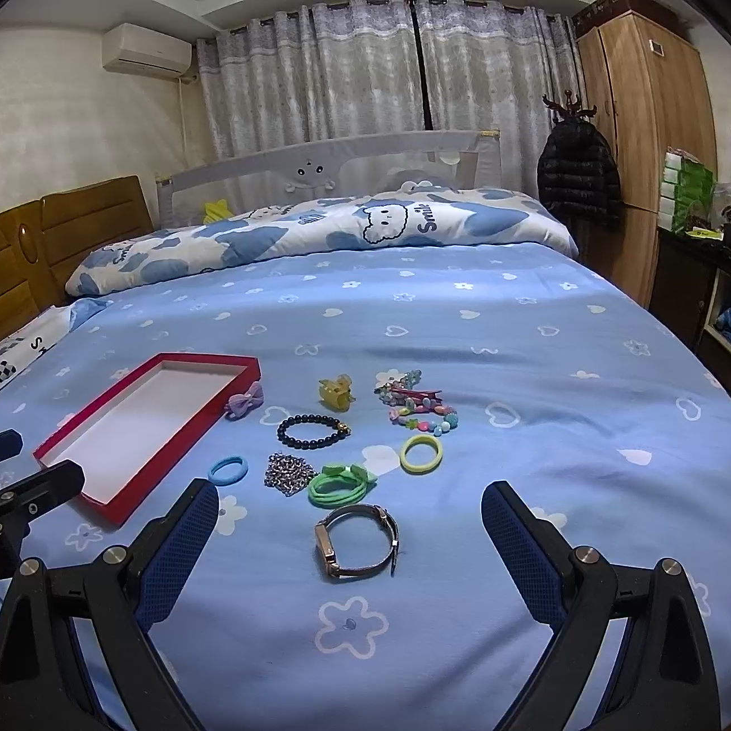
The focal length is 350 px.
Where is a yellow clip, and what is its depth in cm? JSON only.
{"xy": [335, 394], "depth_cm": 37.8}
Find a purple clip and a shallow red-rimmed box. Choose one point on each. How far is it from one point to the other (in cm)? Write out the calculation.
Purple clip: at (238, 404), depth ~ 38.5 cm
Shallow red-rimmed box: at (129, 437), depth ~ 37.3 cm
Difference in the image plane ~ 15.7 cm
Depth difference = 38.5 - 37.3 = 1.2 cm
Total distance = sqrt(difference in the image plane**2 + depth difference**2) = sqrt(15.7**2 + 1.2**2) = 15.7 cm
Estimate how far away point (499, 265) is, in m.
0.802
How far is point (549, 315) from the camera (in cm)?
52.5
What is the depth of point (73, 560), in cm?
20.7
